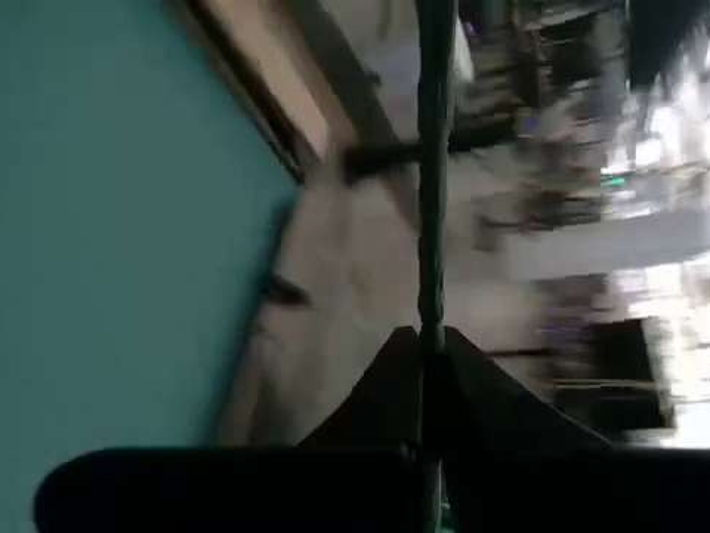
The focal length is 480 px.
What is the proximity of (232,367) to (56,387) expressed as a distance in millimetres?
180

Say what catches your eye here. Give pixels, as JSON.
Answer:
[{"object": "thin green stalk", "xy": [431, 193]}]

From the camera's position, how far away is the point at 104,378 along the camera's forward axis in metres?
0.376

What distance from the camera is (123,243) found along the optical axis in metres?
0.407

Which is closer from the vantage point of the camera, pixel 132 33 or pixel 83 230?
pixel 83 230

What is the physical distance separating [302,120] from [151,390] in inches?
16.35

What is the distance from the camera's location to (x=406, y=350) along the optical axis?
91 mm

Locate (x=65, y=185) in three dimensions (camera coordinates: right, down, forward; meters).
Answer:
(-0.216, -0.060, 0.369)

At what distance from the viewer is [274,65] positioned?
0.627 meters

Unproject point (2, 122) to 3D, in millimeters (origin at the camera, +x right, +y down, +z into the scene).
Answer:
(-238, -97, 334)

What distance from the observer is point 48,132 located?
1.184 feet

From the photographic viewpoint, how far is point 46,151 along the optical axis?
358mm

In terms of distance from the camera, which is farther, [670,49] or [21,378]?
[21,378]

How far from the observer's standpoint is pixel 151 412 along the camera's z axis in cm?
40.9

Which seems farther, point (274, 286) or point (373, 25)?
point (373, 25)

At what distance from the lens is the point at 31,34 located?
0.358m

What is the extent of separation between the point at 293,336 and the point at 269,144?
0.242 m

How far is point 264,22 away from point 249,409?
47.8cm
